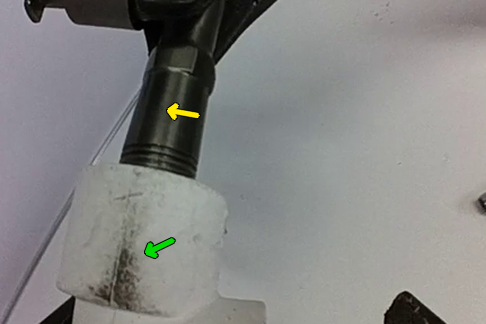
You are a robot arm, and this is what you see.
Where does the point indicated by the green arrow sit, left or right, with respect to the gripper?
left
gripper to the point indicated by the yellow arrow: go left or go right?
left
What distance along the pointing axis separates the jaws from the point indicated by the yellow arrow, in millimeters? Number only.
18
